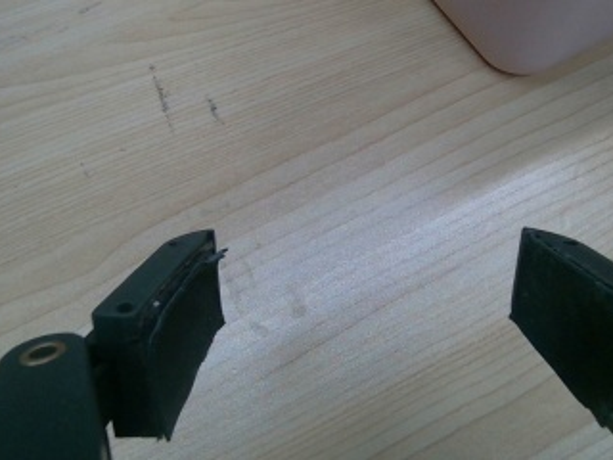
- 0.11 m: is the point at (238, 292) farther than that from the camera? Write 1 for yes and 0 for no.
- 1
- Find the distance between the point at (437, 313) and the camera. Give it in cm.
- 15.6 cm
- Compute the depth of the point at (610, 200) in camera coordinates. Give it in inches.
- 6.5 in
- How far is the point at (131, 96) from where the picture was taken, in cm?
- 20.3 cm
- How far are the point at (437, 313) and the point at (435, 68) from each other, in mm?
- 114 mm
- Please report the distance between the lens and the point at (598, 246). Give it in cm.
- 15.9 cm
